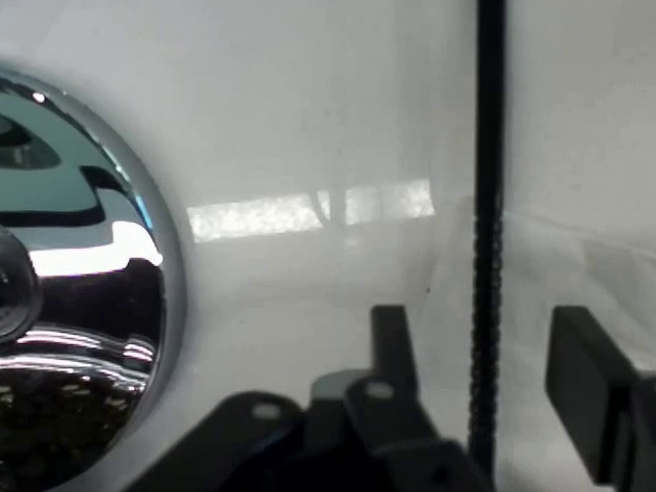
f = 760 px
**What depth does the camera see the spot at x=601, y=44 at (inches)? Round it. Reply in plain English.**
Along the camera's viewing axis, the spot at x=601, y=44 is 8 in out.

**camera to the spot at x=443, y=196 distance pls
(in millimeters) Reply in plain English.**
Relative to the camera, the spot at x=443, y=196 sits at a depth of 213 mm.

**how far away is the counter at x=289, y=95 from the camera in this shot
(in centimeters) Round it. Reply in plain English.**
From the viewpoint of this photo, the counter at x=289, y=95 is 21 cm away.

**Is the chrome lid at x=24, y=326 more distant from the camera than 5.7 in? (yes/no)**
yes

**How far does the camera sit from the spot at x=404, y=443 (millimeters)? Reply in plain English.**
From the lens, the spot at x=404, y=443 is about 104 mm away.

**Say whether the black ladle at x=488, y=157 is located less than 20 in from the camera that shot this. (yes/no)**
yes

